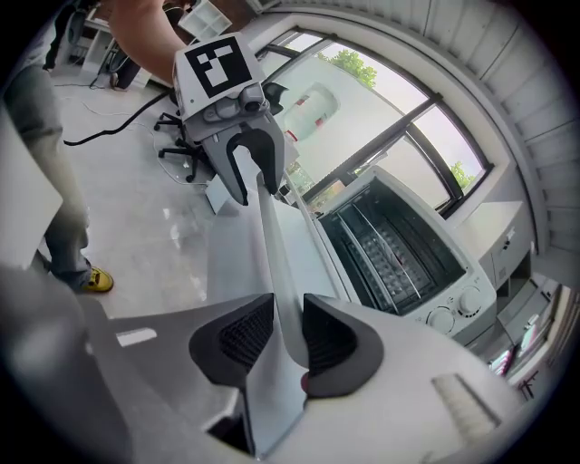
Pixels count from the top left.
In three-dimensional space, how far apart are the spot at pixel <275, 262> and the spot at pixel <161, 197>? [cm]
The spot at pixel <275, 262> and the spot at pixel <161, 197> are 110.7 cm apart.
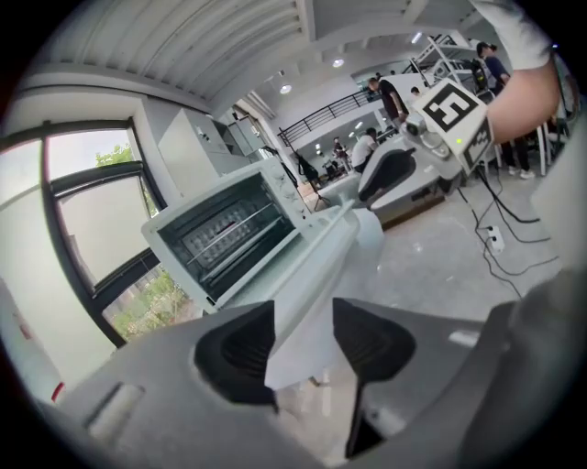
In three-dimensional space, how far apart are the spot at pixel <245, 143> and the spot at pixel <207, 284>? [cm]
The spot at pixel <245, 143> and the spot at pixel <207, 284> are 138.1 cm apart.
